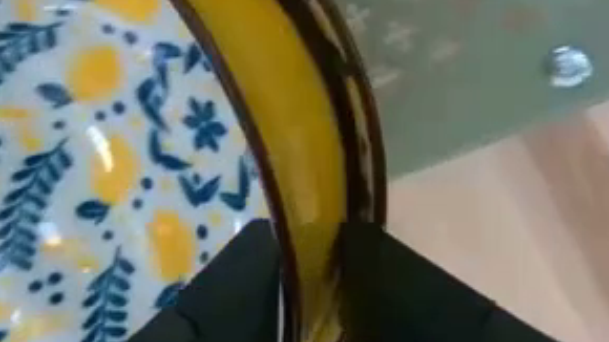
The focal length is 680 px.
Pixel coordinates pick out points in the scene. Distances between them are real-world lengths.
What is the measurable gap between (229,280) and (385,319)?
19 mm

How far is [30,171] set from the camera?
0.166m

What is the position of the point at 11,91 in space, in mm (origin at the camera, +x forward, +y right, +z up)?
(160, -71, 19)

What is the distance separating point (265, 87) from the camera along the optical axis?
0.101 metres

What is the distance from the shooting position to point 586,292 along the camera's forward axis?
0.297m

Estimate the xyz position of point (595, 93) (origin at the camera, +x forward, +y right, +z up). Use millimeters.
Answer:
(146, 60, 16)

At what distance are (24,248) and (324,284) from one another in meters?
0.095

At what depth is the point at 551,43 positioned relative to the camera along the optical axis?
14.6 centimetres

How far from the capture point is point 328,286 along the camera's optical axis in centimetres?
10.7

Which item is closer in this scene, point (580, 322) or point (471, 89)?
point (471, 89)

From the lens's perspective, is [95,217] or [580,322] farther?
[580,322]

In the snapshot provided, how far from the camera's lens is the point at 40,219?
0.168m

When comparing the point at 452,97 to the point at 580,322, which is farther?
the point at 580,322

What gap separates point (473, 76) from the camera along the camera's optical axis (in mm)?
155

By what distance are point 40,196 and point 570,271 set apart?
0.223 metres

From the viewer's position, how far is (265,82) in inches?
3.98

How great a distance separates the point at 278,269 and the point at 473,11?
0.284 feet
